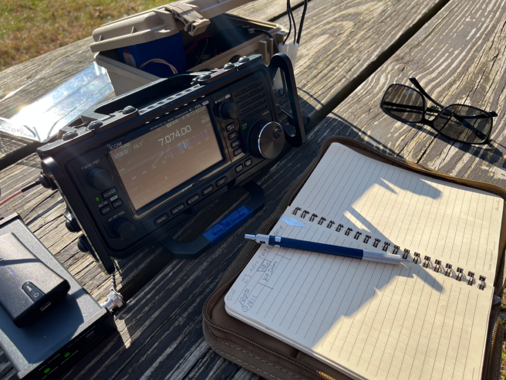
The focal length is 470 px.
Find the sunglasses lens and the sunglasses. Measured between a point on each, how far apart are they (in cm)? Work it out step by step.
Sunglasses lens: pixel (464, 124), depth ≈ 49.6 cm
Sunglasses: pixel (444, 118), depth ≈ 50.3 cm
Difference in the image plane ≈ 1.9 cm
Depth difference = 50.3 - 49.6 = 0.7 cm
Straight-line distance = √(difference in the image plane² + depth difference²) = √(1.9² + 0.7²) = 2.0 cm
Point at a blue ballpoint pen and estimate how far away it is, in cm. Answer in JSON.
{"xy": [327, 248], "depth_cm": 37.1}
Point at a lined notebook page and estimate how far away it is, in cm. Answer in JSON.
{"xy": [406, 209], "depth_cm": 40.8}
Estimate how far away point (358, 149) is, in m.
0.468
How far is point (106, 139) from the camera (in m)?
0.350
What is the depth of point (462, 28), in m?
0.658
